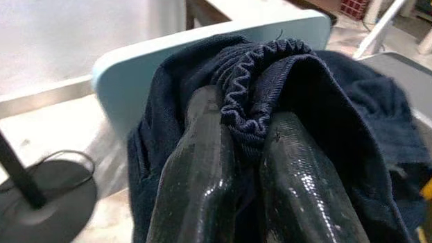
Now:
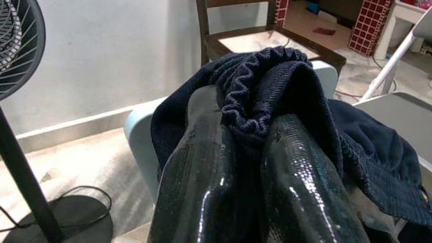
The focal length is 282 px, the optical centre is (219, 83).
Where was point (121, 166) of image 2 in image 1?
[104, 130]
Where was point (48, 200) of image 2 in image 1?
[27, 165]
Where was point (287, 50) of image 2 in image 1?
on the gripper
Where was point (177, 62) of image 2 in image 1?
[160, 23]
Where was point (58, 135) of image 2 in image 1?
[35, 99]
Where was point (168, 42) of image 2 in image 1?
[149, 0]
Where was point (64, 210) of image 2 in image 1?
[45, 175]
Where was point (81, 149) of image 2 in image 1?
[61, 114]
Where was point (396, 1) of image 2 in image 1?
out of view
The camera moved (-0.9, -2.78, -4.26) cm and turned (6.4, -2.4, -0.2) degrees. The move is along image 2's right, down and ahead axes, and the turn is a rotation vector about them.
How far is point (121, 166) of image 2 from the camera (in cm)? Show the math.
Match in image 1: (104, 130)
Lens distortion: small
With the camera's turn undone = (104, 130) rotated by (-6.4, 2.4, 0.2) degrees = (115, 162)
Shift in x = 115 − 121 = -6 px, too small to triangulate
Depth by eye ≈ 105.1 cm
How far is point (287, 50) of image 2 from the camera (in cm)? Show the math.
Match in image 1: it moves with the camera, so can't triangulate
Depth by eye ≈ 8.3 cm
